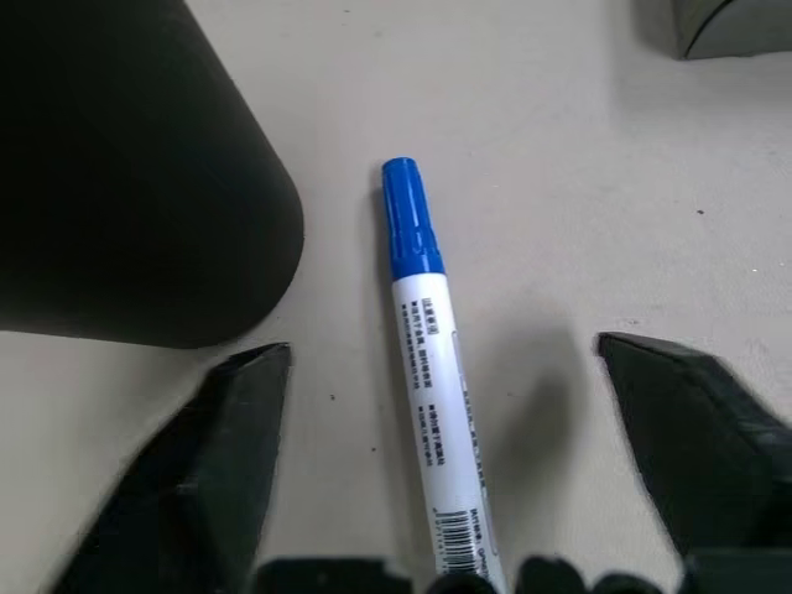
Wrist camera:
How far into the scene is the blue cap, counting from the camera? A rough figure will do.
5 inches.

